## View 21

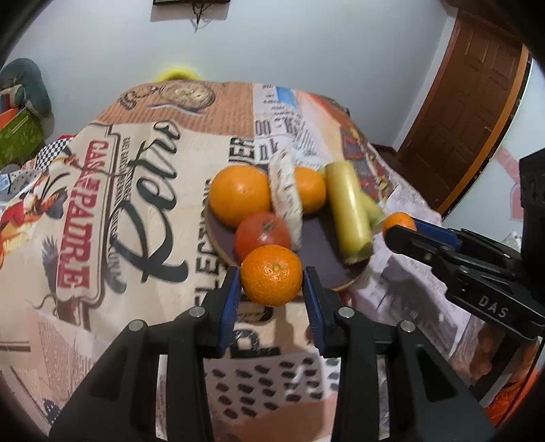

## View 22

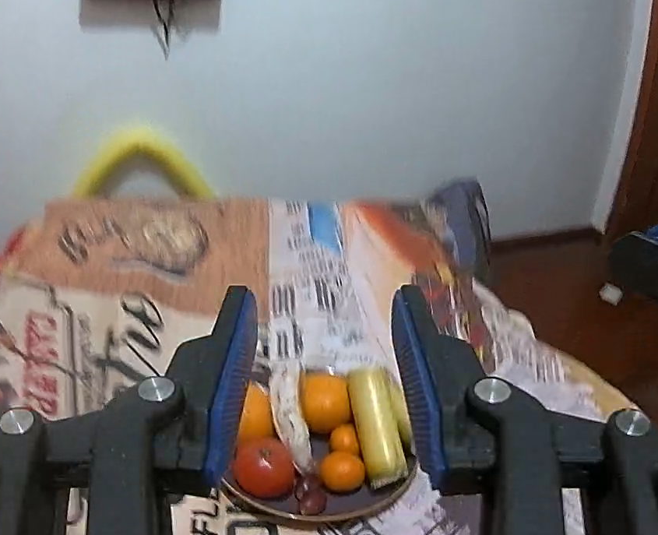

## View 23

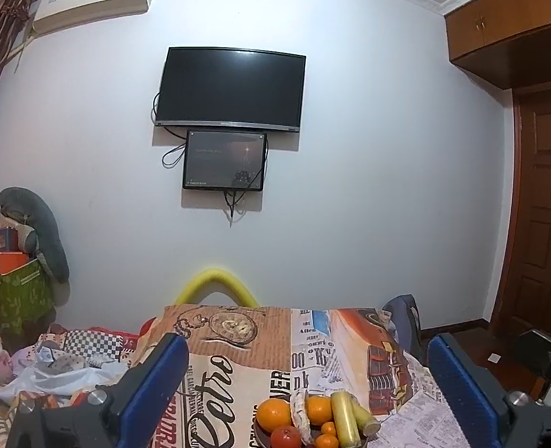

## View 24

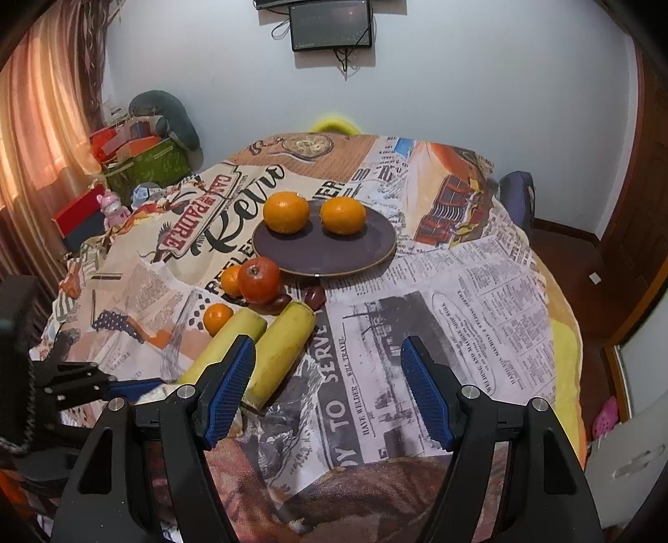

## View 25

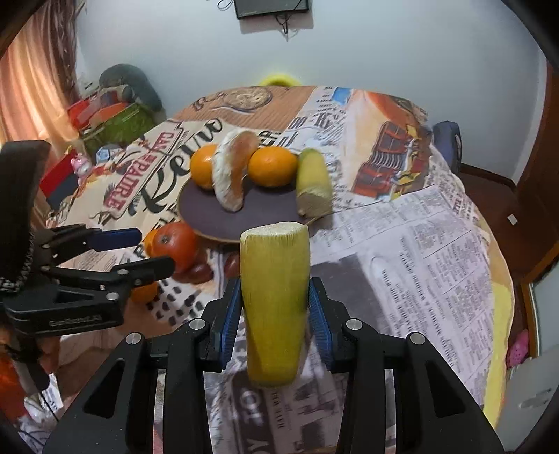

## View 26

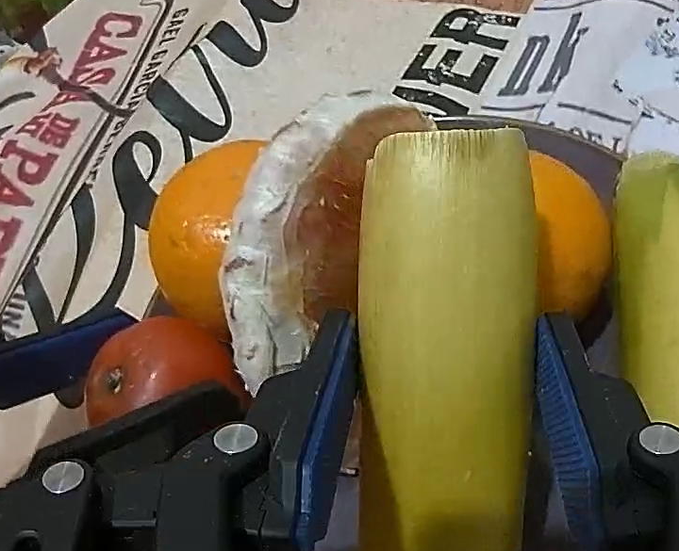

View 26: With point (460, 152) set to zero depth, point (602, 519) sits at -0.04 m.
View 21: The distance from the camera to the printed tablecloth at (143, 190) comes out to 0.21 m.
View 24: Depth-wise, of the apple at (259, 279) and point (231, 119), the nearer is the apple at (259, 279).
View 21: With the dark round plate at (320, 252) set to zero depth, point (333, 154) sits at 0.15 m.
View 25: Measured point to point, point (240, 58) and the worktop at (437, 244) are 1.37 m apart.
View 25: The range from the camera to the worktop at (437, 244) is 0.19 m.
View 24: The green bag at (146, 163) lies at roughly 1.12 m from the camera.
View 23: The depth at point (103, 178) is 1.35 m.
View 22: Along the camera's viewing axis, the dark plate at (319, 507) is 0.35 m out.
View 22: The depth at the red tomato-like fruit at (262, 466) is 0.35 m.
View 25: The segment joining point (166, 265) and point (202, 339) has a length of 0.10 m.
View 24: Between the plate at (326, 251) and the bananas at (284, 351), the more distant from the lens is the plate.
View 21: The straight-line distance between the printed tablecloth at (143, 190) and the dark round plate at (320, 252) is 0.21 m.
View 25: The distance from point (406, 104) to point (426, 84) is 0.89 m.
